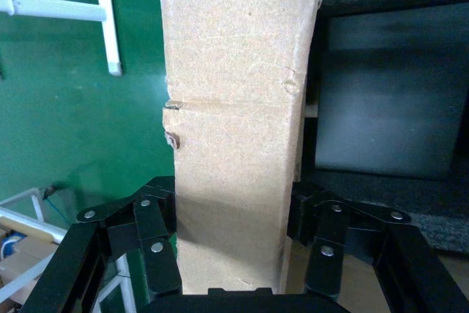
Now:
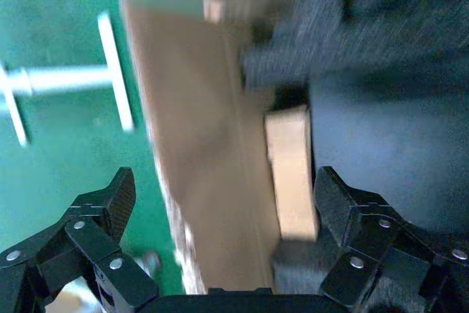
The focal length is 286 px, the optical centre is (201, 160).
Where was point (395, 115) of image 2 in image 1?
[407, 55]
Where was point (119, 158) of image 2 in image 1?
[102, 101]
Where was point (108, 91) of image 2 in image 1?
[95, 27]
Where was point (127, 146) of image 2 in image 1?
[111, 89]
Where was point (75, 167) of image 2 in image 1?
[52, 107]
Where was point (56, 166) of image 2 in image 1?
[32, 104]
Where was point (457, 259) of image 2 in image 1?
on the gripper
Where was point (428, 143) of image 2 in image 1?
[432, 84]
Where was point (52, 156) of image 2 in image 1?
[27, 93]
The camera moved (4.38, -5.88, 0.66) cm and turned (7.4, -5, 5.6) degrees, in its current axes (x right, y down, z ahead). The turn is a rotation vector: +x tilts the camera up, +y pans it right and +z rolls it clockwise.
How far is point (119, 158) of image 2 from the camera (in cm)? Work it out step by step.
Same point in image 1: (102, 101)
Lens distortion: small
Corrected for the turn = (102, 101) rotated by (-7.4, 5, -5.6) degrees = (127, 148)
Parallax in y = 148 − 158 = -10 px
Pixels from centre = 148 − 160 = -12 px
Depth = (focal length × move down − pixels from centre × move ahead) / parallax = (286 × (-5.88) − (-12) × 0.66) / (-10) = (-1681.68 − (-7.92)) / (-10) = -1673.76 / (-10) = 167.4 cm
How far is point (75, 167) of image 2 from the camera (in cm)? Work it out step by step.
Same point in image 1: (52, 107)
Lens distortion: small
Corrected for the turn = (52, 107) rotated by (-7.4, 5, -5.6) degrees = (82, 159)
Parallax in y = 159 − 167 = -8 px, too small to triangulate
Depth by eye ≈ 193.0 cm
